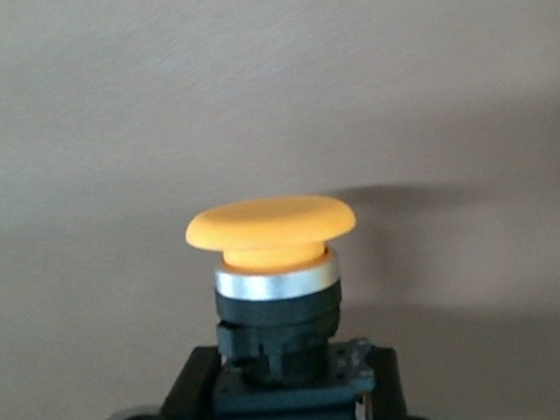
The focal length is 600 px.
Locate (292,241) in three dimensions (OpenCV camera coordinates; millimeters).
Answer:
(3, 7, 133)

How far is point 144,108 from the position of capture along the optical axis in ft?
0.673

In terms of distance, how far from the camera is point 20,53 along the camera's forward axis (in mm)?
214

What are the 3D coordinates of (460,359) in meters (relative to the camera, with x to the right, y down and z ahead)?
(0.058, 0.048, 0.191)

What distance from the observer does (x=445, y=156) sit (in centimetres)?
18.0

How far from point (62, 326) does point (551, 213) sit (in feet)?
0.577

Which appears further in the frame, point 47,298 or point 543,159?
point 47,298

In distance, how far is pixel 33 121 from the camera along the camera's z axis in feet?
0.715

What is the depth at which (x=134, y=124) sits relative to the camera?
20.7 cm

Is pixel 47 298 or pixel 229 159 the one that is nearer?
pixel 229 159

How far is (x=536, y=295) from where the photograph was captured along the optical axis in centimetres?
18.0

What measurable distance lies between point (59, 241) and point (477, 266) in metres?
0.147

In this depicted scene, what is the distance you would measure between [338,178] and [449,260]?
0.044 metres

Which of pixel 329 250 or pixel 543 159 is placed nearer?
pixel 329 250

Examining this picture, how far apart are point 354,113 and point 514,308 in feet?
0.259

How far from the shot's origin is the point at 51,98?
0.214 metres

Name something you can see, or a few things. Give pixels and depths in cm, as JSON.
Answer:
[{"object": "yellow button", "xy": [273, 255], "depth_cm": 13.6}]

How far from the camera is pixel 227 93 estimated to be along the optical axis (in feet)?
0.643
